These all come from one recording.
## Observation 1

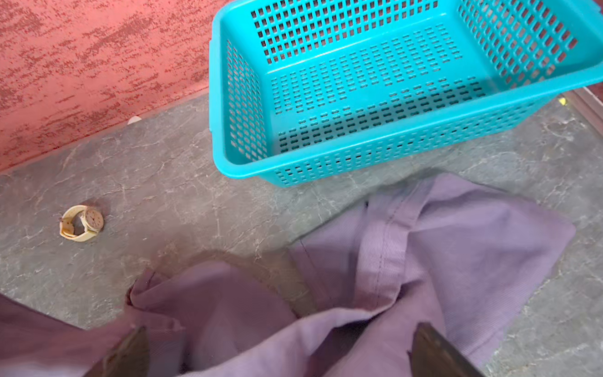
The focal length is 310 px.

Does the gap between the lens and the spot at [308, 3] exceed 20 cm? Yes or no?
Yes

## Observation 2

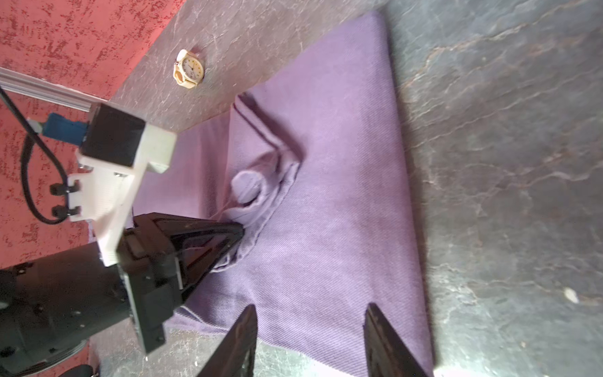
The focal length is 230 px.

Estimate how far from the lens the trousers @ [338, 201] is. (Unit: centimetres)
Roughly 16.6 cm from the viewpoint.

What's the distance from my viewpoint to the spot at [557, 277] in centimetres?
Roughly 11.2 cm.

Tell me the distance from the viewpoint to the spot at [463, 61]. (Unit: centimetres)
The depth is 14.4 cm.

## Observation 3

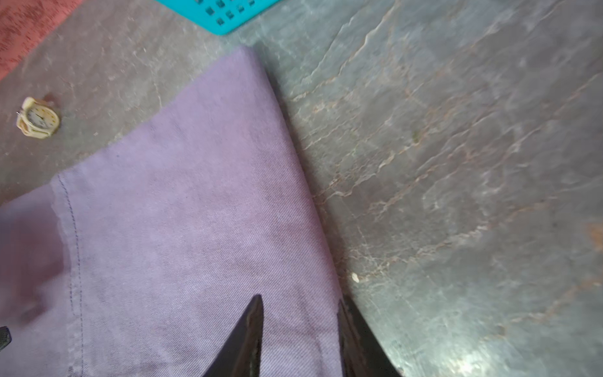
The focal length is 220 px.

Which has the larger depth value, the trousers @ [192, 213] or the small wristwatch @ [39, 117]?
I think the small wristwatch.

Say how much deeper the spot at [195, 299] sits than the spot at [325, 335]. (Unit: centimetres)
Roughly 2.9 cm farther from the camera.

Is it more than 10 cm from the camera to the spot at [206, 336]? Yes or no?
Yes

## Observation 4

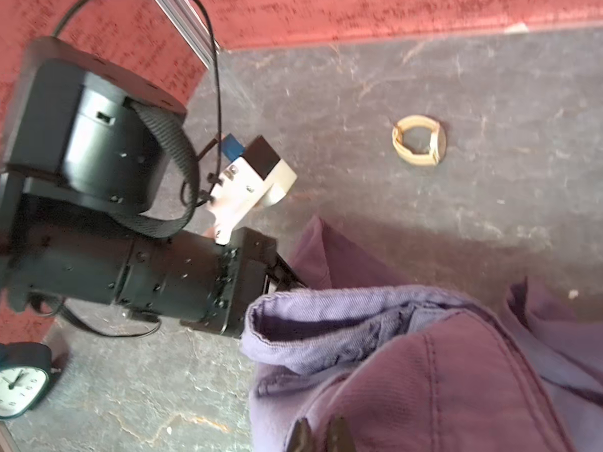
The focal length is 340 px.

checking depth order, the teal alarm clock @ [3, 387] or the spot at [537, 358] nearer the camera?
That's the spot at [537, 358].

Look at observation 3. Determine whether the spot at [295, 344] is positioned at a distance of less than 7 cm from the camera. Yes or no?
No

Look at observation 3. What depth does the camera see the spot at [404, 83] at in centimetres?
Maybe 15.4 cm.

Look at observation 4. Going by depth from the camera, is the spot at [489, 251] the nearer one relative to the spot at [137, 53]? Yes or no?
Yes

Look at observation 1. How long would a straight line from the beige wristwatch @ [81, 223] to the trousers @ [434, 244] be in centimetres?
Around 46.3 cm.

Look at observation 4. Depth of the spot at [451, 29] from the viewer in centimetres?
I'd estimate 44.9 cm.

